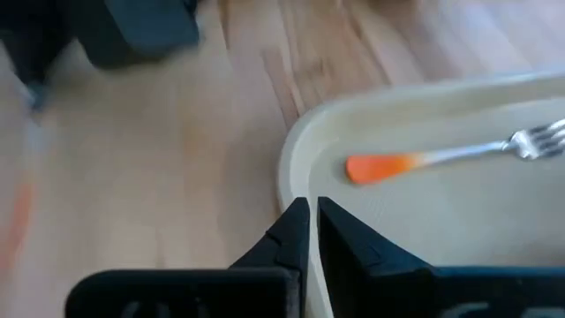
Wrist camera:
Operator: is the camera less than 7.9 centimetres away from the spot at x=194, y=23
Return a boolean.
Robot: False
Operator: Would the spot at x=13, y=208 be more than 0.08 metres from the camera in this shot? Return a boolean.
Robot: True
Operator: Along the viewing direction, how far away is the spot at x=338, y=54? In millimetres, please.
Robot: 256 millimetres
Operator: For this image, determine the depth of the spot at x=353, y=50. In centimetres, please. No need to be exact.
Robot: 26 centimetres
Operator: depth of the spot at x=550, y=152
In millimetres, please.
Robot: 223 millimetres
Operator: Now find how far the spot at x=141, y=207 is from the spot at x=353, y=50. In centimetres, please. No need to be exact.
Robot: 21 centimetres
